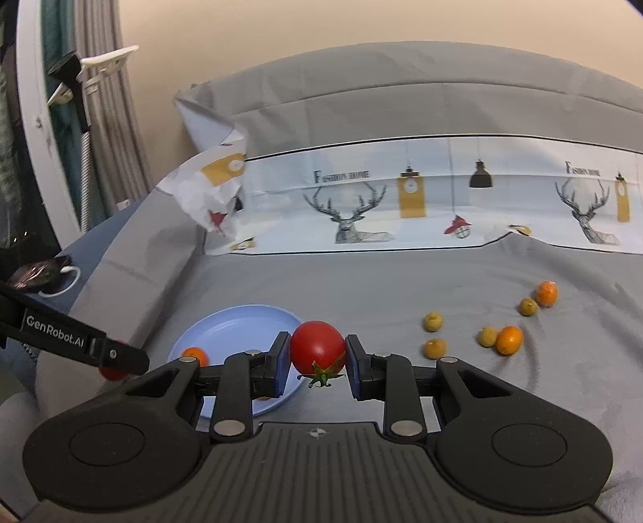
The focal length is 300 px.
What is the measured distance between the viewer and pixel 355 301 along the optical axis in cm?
45.0

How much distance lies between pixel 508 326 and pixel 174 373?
405mm

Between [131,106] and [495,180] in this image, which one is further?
[131,106]

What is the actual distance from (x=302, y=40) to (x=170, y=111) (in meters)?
0.509

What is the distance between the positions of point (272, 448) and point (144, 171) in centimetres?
117.9

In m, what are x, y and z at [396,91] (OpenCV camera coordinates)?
(0.162, -0.379, 0.548)

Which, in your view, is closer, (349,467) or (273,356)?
(349,467)

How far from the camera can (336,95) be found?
0.582 m

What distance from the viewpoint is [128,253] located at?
40.1 centimetres

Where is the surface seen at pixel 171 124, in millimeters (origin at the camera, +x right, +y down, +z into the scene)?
(-515, -501, 862)

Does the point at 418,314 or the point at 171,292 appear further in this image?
the point at 171,292

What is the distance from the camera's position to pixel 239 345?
38.8 centimetres

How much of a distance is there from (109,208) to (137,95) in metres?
0.445

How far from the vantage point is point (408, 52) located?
51.1 cm

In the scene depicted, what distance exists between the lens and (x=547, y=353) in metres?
0.288

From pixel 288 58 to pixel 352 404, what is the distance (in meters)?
0.706

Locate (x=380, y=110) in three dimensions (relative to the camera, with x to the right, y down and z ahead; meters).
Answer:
(0.129, -0.340, 0.572)

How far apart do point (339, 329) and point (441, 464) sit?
0.364m

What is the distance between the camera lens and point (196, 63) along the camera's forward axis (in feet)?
2.389

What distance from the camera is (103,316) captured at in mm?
338

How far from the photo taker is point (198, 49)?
700 mm

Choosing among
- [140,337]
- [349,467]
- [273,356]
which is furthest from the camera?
[140,337]

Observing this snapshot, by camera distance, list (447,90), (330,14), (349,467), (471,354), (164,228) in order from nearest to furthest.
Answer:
(349,467) < (471,354) < (164,228) < (447,90) < (330,14)
